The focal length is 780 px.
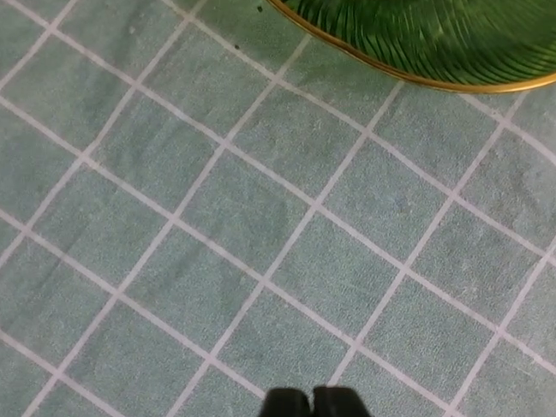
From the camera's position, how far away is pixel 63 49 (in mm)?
358

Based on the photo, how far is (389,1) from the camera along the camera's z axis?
36.6cm

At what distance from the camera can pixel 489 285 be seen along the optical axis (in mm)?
337

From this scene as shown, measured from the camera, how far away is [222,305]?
332mm

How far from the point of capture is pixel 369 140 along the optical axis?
349 millimetres

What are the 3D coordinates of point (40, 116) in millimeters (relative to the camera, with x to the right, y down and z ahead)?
(-106, -41, 351)

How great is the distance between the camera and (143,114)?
351 mm

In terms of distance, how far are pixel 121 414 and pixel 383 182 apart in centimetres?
15.1

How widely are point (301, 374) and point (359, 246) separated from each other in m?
0.061

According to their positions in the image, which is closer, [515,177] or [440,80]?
[440,80]

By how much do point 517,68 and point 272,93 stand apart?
0.352ft

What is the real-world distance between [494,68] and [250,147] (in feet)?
0.371

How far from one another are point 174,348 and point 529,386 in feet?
0.499

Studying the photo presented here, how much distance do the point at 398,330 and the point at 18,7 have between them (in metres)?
0.226

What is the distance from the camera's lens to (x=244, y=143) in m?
0.349

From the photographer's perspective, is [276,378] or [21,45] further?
[21,45]

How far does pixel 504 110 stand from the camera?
35.2 cm

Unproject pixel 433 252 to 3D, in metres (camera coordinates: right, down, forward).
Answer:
(0.069, 0.019, 0.341)

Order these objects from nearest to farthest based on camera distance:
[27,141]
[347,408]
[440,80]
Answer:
[347,408] → [440,80] → [27,141]

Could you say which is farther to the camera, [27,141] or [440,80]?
[27,141]

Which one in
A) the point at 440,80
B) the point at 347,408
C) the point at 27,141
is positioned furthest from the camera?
the point at 27,141

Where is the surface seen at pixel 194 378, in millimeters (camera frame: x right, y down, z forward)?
(-35, 72, 325)

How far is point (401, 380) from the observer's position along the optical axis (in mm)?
327
